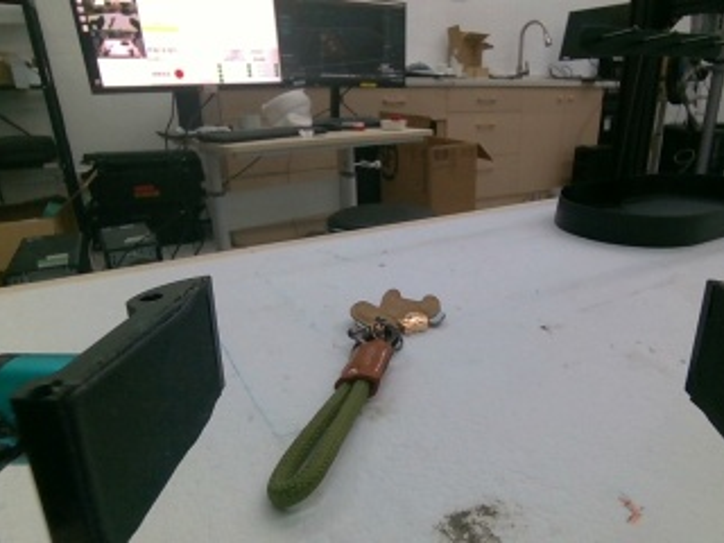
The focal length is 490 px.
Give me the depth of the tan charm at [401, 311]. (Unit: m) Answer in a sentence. The depth is 0.31 m.
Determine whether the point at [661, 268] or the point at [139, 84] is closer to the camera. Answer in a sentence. The point at [661, 268] is closer.
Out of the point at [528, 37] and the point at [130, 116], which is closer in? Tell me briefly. The point at [130, 116], by the look of it.
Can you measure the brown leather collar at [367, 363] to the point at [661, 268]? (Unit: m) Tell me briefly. Just about 0.28 m.
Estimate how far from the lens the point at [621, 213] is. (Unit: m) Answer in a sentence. I'd estimate 0.43 m.
